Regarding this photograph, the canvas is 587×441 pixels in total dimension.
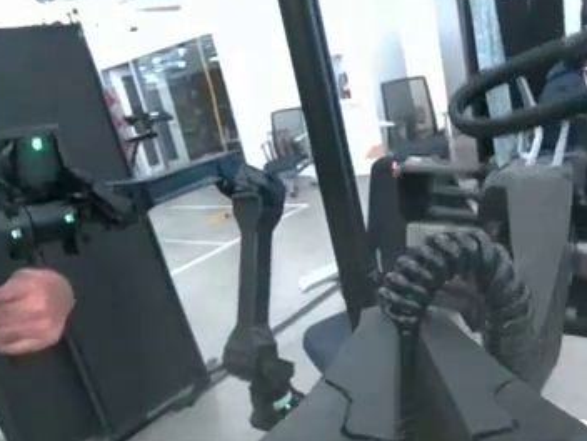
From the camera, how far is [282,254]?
4.251 metres

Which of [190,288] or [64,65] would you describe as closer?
[64,65]

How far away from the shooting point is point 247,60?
5644 mm

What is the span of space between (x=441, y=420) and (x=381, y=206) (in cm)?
186.9

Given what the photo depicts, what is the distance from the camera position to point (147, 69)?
540.0 centimetres

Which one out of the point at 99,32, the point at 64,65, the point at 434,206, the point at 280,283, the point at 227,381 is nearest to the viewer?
the point at 434,206

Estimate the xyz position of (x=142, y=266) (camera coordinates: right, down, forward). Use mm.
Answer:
(-669, 209, 2497)

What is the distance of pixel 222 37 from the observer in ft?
18.351

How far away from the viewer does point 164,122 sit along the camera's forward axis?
5.467 meters

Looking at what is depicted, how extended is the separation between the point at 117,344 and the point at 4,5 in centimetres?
325.6

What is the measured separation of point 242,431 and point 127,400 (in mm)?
543

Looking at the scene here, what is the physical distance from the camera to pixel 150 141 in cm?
539.5

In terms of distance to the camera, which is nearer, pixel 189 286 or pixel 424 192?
pixel 424 192

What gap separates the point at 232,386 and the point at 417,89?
3634 millimetres

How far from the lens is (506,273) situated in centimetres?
10.4

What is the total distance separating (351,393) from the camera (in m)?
0.068

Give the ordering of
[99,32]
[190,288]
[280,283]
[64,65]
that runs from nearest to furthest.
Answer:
[64,65], [280,283], [190,288], [99,32]

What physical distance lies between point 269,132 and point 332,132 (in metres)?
5.251

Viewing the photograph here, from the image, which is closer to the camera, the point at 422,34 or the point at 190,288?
the point at 190,288

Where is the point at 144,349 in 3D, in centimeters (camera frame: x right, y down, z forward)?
(-67.2, 59.2, 251.5)

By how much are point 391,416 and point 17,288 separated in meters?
0.519

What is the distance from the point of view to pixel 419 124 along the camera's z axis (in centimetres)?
528.0

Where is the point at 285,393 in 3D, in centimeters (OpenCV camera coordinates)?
(-1.0, 28.2, 87.7)
